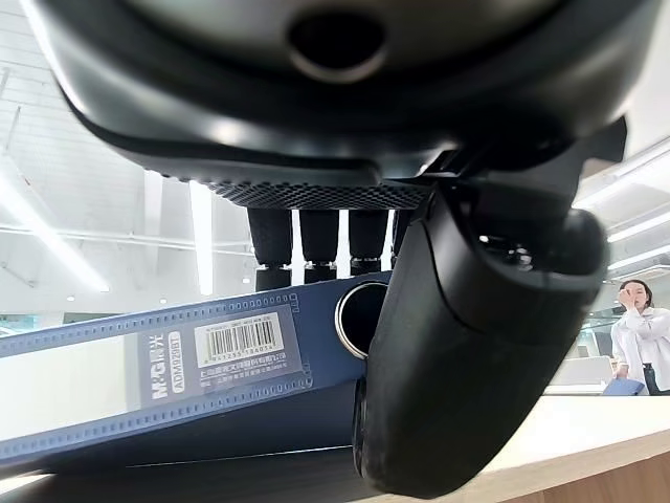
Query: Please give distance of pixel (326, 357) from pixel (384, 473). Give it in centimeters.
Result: 3.5 cm
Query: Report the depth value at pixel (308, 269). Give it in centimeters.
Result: 14.9 cm
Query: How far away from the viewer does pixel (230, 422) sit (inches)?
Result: 4.3 in
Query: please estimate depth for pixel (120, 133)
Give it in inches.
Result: 2.3 in
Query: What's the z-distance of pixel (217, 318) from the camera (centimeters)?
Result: 10.0 cm
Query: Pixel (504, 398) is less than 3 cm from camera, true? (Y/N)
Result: N
